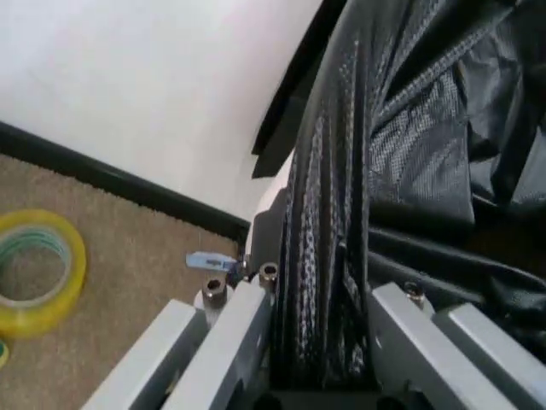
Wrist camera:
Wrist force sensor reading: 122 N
**Quick one: depth of the spot @ (35, 269)? Answer in millimetres.**
Maybe 383 mm.

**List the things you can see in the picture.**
Gripper fingers, shiny black material, yellow tape roll, small blue-and-white item, white panel or wall, brown surface

**What's the distance from my viewpoint to the point at (166, 213)? Answer in millimetres.**
510 mm or so.

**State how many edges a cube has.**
12 edges

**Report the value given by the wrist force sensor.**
122 N

**How far from the camera would you say the point at (46, 188) is? Answer in millimetres.**
I'd say 432 mm.

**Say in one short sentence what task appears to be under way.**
The gripper seems to be grasping and handling a shiny black sheet or bag.

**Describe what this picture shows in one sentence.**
A gripper with pale grey fingers holds bunched, shiny black material beside a white panel or wall with a black edge, with a yellow roll of tape on the brown surface to the left.

